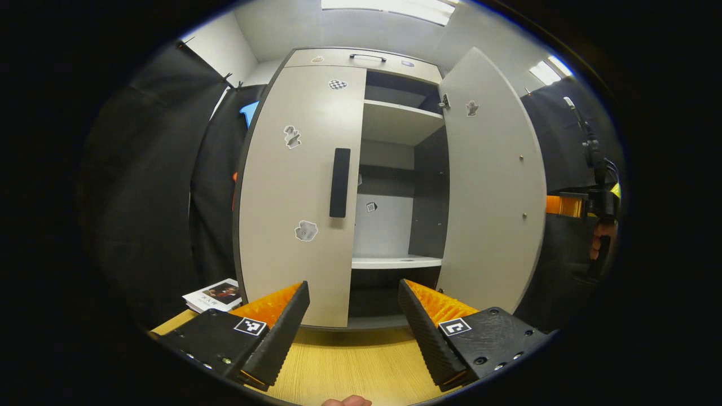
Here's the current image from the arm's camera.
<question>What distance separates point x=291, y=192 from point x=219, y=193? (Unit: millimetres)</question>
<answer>It's about 610 millimetres.</answer>
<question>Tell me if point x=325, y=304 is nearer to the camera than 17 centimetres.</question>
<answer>No.</answer>
